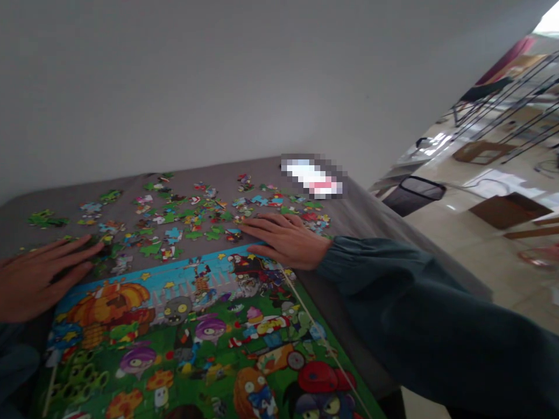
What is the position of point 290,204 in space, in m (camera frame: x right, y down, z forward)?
(0.020, -0.015, 0.382)

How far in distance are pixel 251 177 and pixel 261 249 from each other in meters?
0.232

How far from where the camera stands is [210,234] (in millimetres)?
300

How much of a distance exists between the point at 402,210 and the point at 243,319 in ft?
4.532

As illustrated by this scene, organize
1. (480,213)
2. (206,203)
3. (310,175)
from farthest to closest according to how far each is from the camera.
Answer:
1. (480,213)
2. (310,175)
3. (206,203)

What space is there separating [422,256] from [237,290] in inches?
8.93

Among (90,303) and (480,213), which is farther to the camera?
(480,213)

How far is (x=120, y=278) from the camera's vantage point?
8.68 inches

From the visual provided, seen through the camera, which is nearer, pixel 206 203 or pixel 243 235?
pixel 243 235

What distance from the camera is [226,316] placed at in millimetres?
217

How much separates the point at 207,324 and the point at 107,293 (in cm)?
14.0

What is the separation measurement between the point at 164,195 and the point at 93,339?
0.282 meters

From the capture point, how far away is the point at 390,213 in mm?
402

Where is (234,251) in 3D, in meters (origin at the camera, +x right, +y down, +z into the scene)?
(-0.071, 0.088, 0.286)

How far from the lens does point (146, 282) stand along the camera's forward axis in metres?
0.223

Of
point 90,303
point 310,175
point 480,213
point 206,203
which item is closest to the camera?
point 90,303

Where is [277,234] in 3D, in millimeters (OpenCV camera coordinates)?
(-5, 49, 276)

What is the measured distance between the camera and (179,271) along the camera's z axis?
246 millimetres

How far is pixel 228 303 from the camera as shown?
9.07 inches

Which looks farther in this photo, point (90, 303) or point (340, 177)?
point (340, 177)

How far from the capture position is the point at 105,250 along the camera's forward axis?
245mm

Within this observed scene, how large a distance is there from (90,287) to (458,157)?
114.80 inches

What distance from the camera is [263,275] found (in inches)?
10.55
